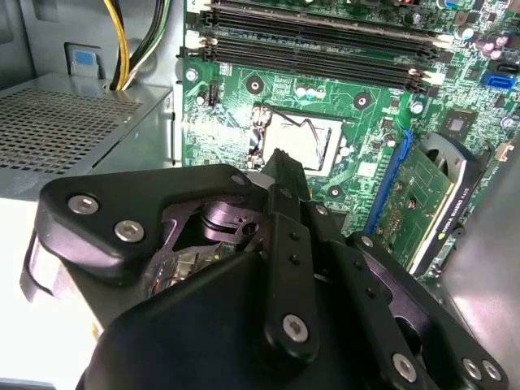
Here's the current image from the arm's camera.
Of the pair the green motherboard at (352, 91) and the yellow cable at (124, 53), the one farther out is the green motherboard.
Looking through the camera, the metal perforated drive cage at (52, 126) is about 153 mm away.
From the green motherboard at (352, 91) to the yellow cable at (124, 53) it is 146 mm.
